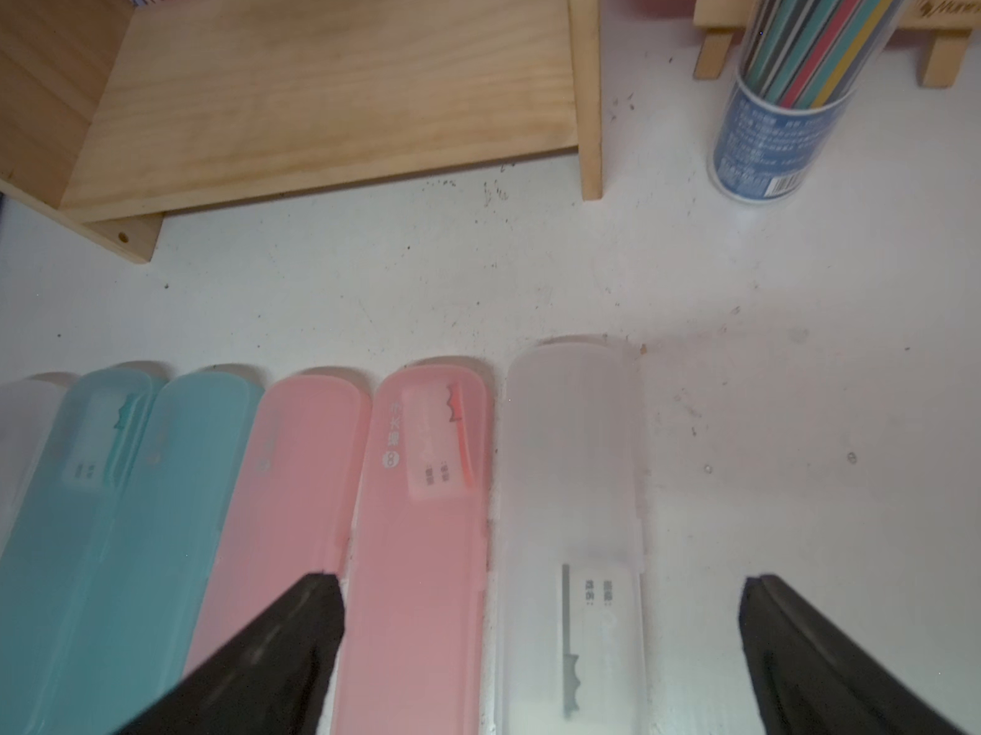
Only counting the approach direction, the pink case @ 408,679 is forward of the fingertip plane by 2.7 in.
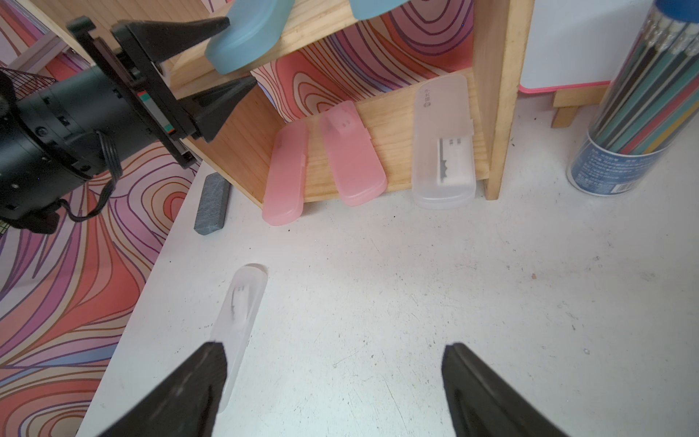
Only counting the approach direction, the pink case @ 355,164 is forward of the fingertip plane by 12.5 in.
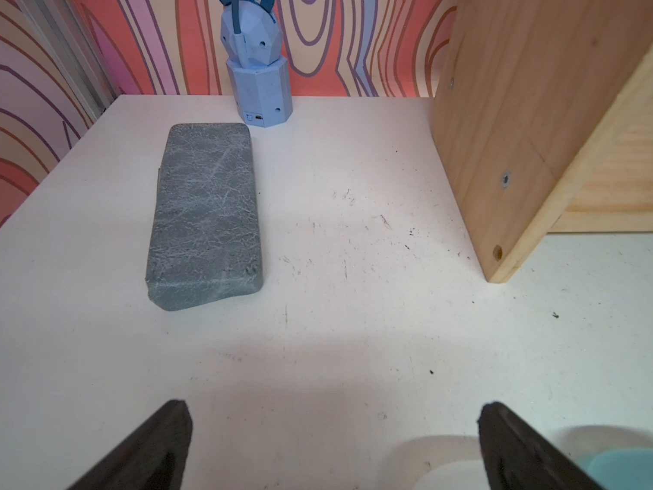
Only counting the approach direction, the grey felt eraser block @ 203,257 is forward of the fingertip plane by 3.8 in.
